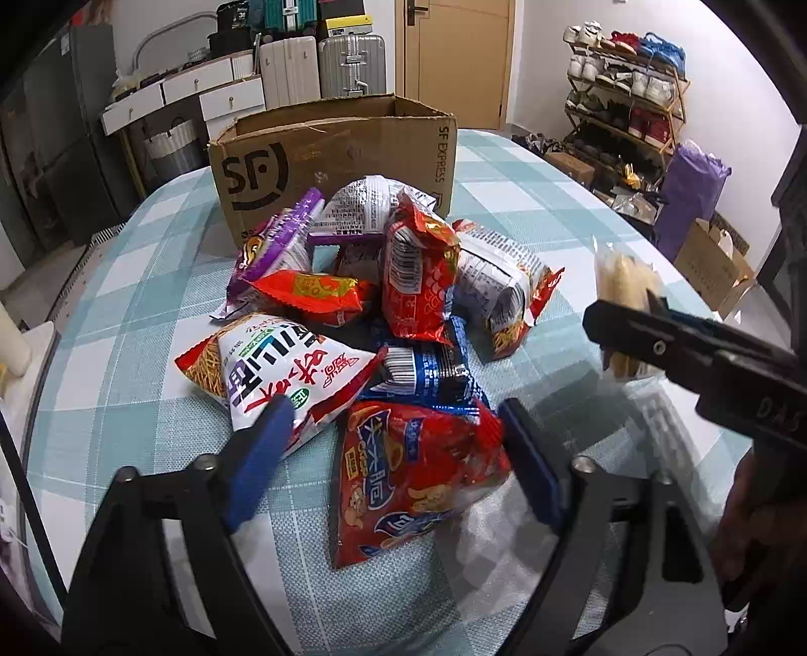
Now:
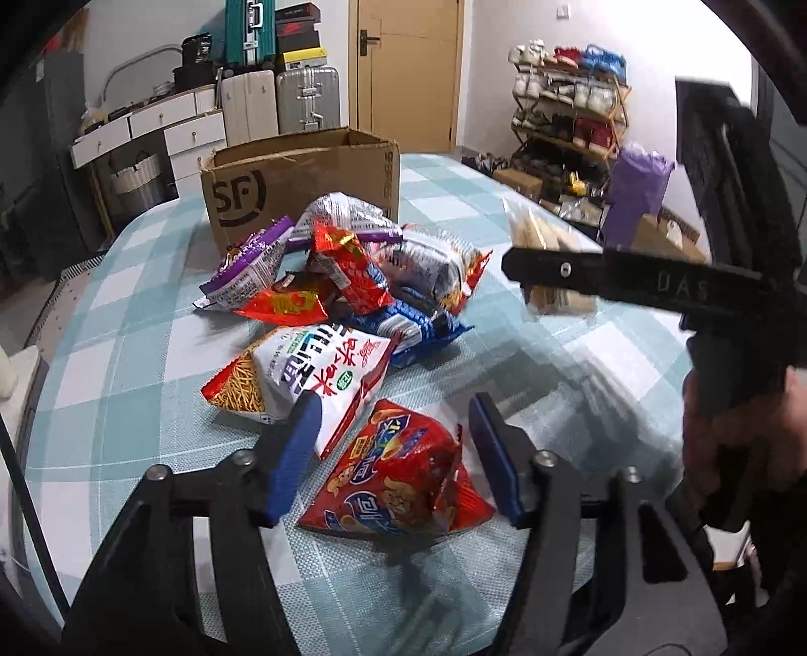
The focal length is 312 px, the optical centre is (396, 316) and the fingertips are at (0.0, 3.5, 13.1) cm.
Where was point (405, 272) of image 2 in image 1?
[455, 292]
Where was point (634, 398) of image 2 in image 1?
[695, 452]
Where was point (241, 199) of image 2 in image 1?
[257, 178]
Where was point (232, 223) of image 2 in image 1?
[248, 206]
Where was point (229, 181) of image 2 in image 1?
[243, 156]
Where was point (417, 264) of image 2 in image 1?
[472, 284]
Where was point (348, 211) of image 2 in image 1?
[387, 203]
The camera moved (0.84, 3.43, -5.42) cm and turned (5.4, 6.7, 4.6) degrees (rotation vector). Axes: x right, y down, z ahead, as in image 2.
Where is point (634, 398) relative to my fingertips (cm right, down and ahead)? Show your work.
Same point in image 1: (695, 452)
Lens distortion: too large to triangulate
Estimated depth ≈ 19.5 cm
Right of the camera ≈ 19.8 cm
Down from the camera ≈ 6.8 cm
Offset = (right, down, depth) - fingertips = (19.8, 6.8, 19.5) - (0.0, 3.5, 13.1) = (19.8, 3.3, 6.4) cm
Between the fingers? no
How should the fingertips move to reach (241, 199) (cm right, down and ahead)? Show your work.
Same point in image 1: (257, 178)
Lens distortion: too large to triangulate
Estimated depth ≈ 26.3 cm
Right of the camera ≈ -15.2 cm
Down from the camera ≈ -11.6 cm
Offset = (right, down, depth) - fingertips = (-15.2, -11.6, 26.3) - (0.0, 3.5, 13.1) = (-15.2, -15.1, 13.2) cm
Between the fingers? no
